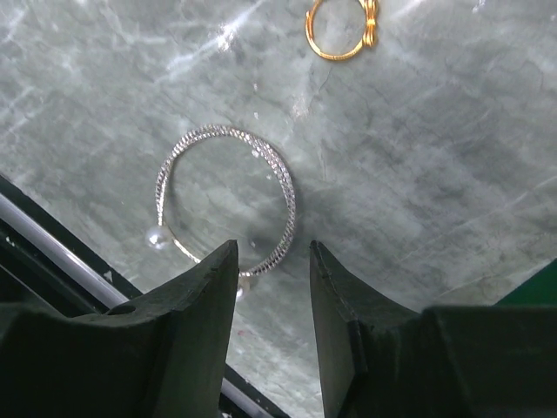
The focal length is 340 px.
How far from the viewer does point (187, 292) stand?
89 mm

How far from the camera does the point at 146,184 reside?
0.542ft

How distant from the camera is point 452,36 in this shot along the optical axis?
10.6 centimetres

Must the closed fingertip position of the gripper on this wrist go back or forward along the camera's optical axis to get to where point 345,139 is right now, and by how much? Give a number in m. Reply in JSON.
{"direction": "back", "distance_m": 0.021}

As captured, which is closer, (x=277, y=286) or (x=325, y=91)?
(x=325, y=91)

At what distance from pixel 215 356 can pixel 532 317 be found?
0.089 meters

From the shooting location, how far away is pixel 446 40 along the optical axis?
0.107 metres

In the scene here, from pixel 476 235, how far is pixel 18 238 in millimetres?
256

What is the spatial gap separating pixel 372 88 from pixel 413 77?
0.014 m

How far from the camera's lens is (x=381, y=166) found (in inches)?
5.07

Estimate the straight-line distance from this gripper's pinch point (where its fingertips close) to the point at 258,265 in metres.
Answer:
0.018

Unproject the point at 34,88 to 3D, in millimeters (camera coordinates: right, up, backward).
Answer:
(-120, 57, -162)

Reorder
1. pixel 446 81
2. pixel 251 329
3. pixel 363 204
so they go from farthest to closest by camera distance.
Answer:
pixel 251 329, pixel 363 204, pixel 446 81

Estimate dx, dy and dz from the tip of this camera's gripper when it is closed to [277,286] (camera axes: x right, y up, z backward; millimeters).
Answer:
(1, -21, -18)

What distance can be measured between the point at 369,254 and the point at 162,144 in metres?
0.103

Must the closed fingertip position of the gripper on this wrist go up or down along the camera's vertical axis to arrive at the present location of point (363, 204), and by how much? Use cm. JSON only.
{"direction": "up", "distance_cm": 2.0}

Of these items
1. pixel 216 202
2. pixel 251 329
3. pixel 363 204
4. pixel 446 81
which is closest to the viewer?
pixel 446 81

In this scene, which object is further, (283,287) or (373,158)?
(283,287)

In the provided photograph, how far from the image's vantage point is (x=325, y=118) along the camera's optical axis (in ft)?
0.418

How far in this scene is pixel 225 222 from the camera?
16.1 centimetres

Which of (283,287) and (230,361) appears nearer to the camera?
(283,287)

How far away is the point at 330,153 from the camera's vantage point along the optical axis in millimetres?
133

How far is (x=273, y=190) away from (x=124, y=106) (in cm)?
7.6

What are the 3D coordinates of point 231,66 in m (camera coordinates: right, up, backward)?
(-0.021, 0.053, -0.130)

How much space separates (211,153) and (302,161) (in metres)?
0.041

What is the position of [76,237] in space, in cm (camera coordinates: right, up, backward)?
(-12.3, -1.8, -20.0)

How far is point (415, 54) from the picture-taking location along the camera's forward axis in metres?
0.111
